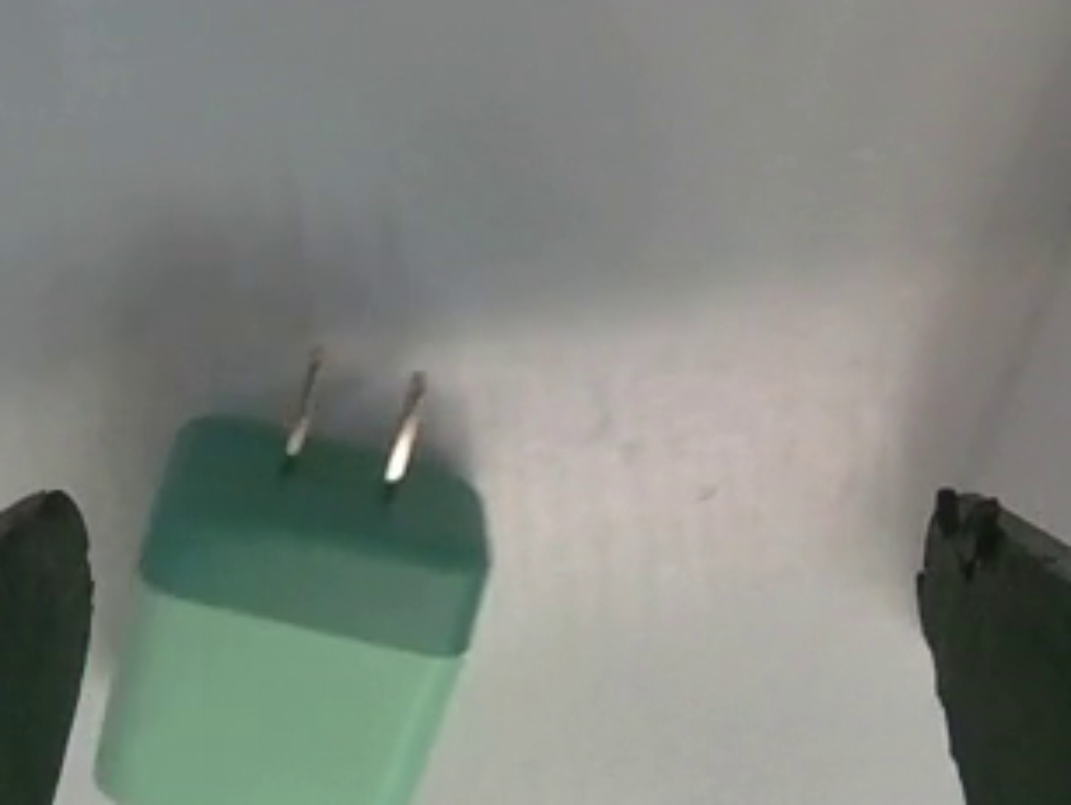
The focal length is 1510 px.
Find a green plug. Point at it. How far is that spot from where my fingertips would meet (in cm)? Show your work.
Where the fingertips would meet: at (503, 528), depth ≈ 14.9 cm
Green plug: at (320, 537), depth ≈ 17.9 cm
Ahead = object depth − fingertip depth = 17.9 − 14.9 = 3.0 cm
Right of the fingertips ≈ -2.2 cm
Down from the fingertips ≈ 0.5 cm
Total distance = √(ahead² + right² + down²) = √(3.0² + (-2.2)² + 0.5²) = 3.8 cm
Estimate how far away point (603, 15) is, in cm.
18.7
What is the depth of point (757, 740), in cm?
22.1
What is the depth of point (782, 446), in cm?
20.7
